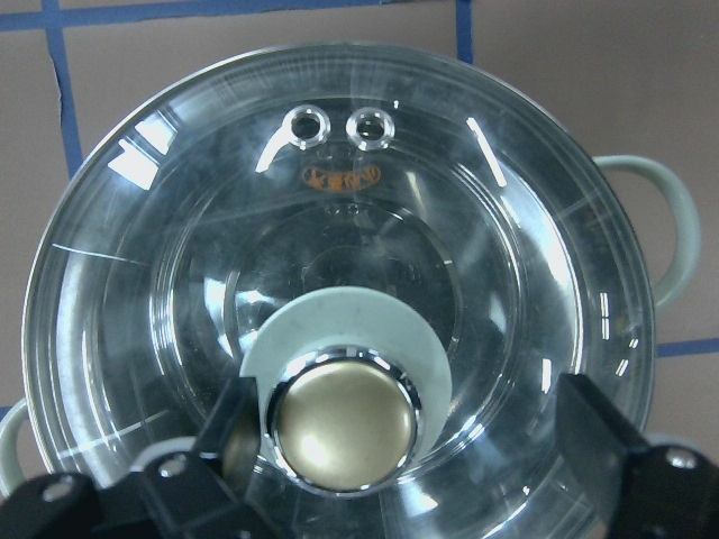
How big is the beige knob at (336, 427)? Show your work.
Physical size ~ 3.7 cm
Opposite edges: (281, 449), (407, 401)
Apparent size = sqrt((407 - 281)**2 + (449 - 401)**2) = 135 px
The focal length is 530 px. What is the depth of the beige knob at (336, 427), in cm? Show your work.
Distance = focal length * physical size / apparent size = 530 * 3.7 / 135 = 14.5 cm
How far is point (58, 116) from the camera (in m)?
0.310
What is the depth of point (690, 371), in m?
0.352
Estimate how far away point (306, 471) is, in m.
0.144
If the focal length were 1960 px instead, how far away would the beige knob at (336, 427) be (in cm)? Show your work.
Distance = focal length * physical size / apparent size = 1960 * 3.7 / 135 = 53.7 cm
